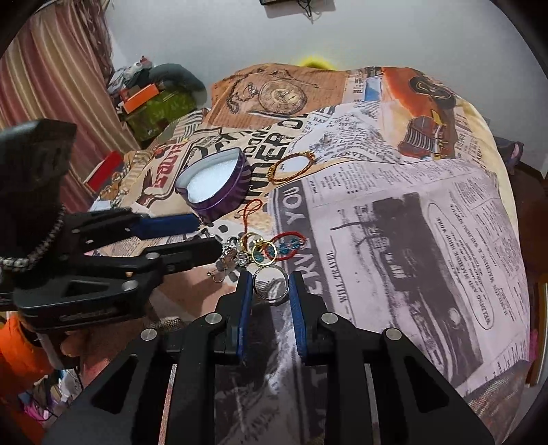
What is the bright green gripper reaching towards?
The gripper is black, not bright green, and it is reaching towards a small pile of rings and bands that look like jewelry.

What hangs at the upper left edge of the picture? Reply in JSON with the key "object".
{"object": "curtain"}

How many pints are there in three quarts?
6 pints

please estimate depth for point 236,159
(in cm) Tell me briefly.
Roughly 26.2cm from the viewpoint.

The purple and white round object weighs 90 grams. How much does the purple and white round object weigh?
90 grams

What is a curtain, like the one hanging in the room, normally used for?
Covering a window

